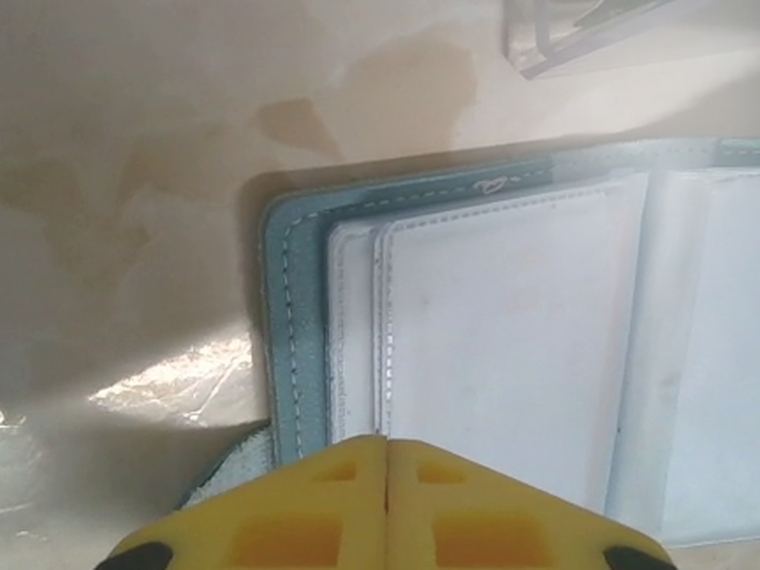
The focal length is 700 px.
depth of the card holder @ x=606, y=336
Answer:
Approximately 144 millimeters.
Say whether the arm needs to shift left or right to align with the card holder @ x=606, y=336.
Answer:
Right.
